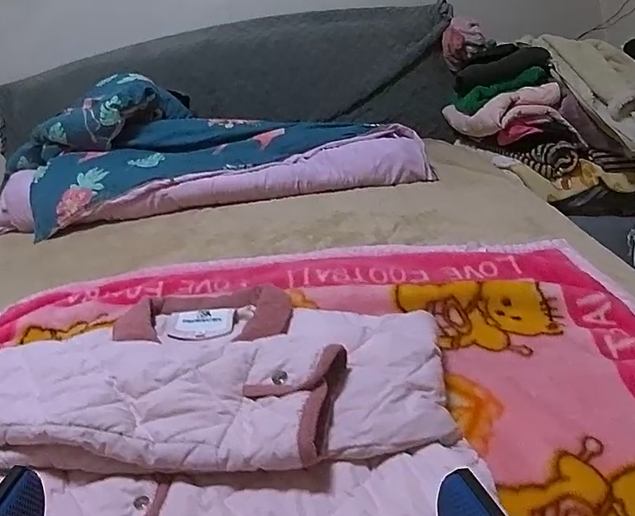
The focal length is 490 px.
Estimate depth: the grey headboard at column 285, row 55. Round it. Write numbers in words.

two hundred centimetres

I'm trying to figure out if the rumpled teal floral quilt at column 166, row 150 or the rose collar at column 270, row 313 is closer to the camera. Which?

the rose collar

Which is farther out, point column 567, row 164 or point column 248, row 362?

point column 567, row 164

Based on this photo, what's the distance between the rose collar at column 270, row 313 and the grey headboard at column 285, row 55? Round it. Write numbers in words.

one hundred sixty-nine centimetres

